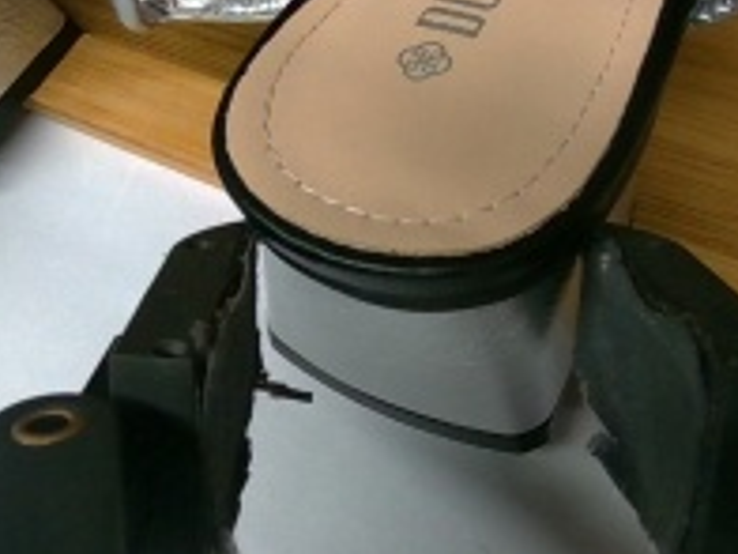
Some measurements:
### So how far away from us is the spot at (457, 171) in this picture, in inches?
3.5 in.

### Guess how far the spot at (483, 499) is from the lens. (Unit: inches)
5.4 in.

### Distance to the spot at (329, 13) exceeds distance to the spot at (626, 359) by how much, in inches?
0.9 in.

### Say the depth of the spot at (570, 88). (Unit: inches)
3.7 in.

